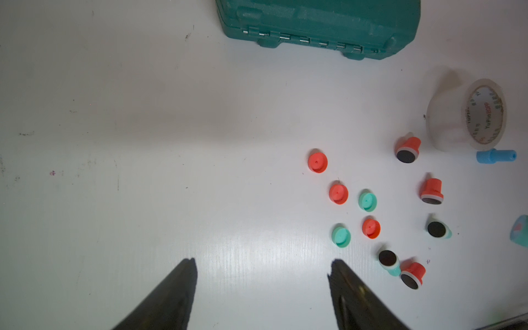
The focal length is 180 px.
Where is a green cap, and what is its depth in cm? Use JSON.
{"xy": [367, 198], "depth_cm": 27.5}
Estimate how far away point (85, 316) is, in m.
0.20
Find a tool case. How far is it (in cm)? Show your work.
Pixel: (369, 29)
Endpoints: (223, 29), (416, 29)
Apparent size = 416 − 223 = 193 px
Real size ≈ 22.9 cm
Distance = focal length × real size ÷ apparent size = 180 × 22.9 ÷ 193 = 21.4 cm
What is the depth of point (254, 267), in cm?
23.9
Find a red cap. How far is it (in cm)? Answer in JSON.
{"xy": [318, 161], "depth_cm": 25.3}
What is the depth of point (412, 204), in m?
0.30
